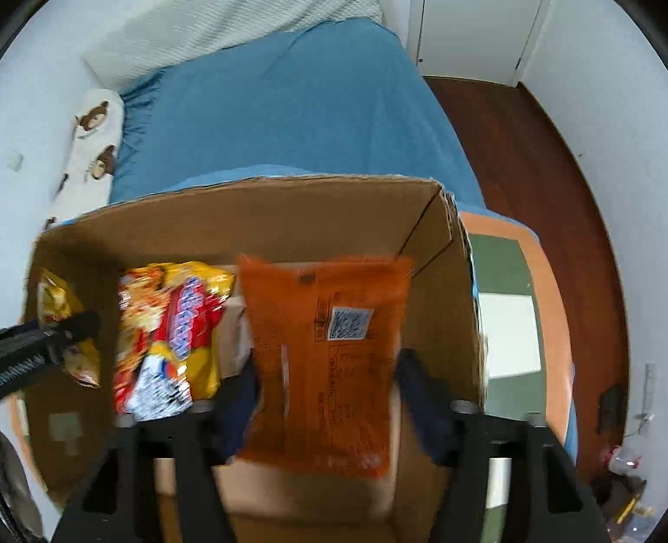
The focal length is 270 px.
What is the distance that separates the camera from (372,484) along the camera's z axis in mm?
178

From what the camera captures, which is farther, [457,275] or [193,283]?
[193,283]

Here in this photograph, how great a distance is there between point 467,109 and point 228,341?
169.2cm

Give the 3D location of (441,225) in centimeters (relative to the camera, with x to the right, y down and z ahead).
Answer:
(6.0, -2.6, 13.8)

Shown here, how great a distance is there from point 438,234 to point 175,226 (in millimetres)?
168

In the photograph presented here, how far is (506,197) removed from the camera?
3.527ft

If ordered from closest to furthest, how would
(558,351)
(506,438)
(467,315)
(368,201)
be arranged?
(506,438)
(467,315)
(368,201)
(558,351)

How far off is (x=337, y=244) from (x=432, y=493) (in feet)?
0.62

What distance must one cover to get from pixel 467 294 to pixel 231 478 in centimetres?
26.0

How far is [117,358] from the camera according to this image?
0.18 metres

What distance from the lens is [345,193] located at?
13.9cm

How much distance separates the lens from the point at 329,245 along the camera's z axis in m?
0.20

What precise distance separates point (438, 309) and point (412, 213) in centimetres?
6.0

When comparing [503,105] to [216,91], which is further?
[503,105]

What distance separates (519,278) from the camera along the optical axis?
23.5 centimetres

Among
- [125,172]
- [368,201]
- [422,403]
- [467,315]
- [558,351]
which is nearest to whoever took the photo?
[422,403]

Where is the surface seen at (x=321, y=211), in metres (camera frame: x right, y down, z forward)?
(-0.007, -0.035, 0.156)

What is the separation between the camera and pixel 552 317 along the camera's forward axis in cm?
21.6

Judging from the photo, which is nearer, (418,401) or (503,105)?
(418,401)

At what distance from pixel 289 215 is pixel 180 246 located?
0.319ft

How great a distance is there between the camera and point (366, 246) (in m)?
0.20

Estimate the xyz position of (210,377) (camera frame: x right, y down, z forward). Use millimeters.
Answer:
(-102, 85, 189)

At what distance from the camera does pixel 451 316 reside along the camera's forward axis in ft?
0.44
